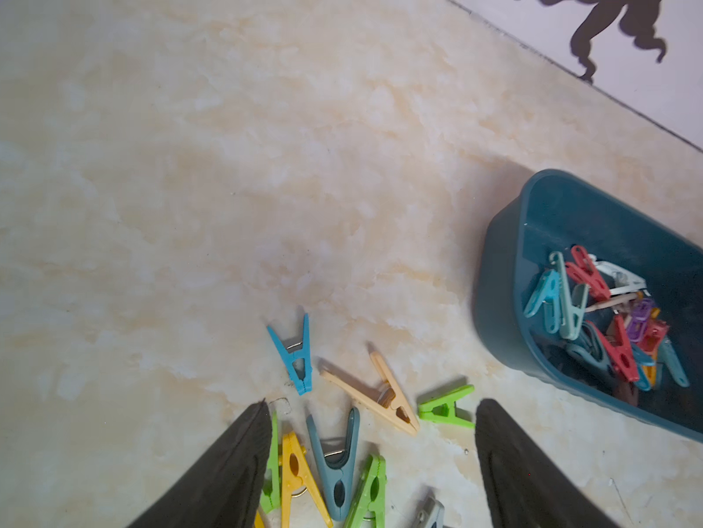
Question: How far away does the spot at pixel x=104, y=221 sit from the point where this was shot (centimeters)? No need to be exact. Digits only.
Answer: 21

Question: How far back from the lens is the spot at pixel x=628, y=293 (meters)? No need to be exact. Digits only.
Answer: 0.29

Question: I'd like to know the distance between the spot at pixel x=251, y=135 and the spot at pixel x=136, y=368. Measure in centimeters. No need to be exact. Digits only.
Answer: 18

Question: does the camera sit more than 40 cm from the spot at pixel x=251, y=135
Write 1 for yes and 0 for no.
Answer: 0

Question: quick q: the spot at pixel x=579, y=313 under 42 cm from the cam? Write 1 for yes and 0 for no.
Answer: 1

